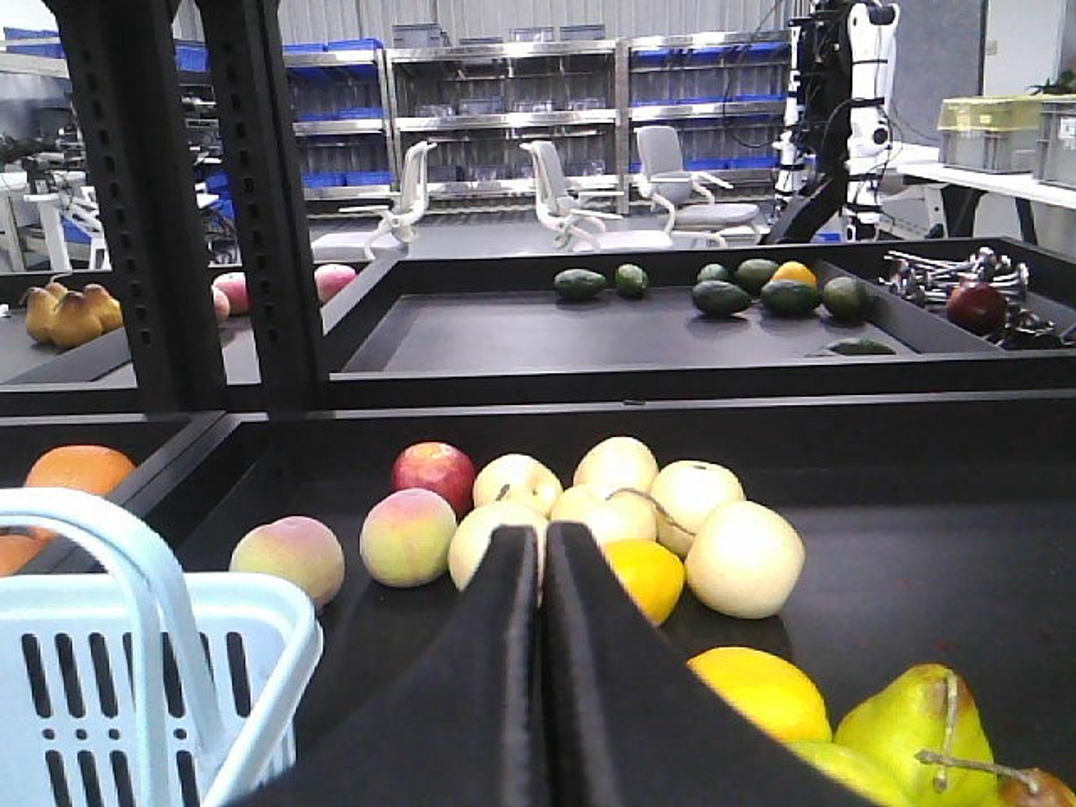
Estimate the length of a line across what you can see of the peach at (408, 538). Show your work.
Physical size ≈ 7.4 cm
Opposite edges: (408, 490), (408, 585)
Apparent size = 585 - 490 = 95 px
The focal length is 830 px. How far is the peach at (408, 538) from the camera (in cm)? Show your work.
Distance from the camera = focal length × physical size / apparent size = 830 × 7.4 / 95 = 64.7 cm
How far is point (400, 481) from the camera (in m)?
0.716
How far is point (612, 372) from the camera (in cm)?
90.5
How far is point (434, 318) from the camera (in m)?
1.416
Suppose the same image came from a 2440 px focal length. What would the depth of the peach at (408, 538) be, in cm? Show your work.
Distance from the camera = focal length × physical size / apparent size = 2440 × 7.4 / 95 = 190.1 cm
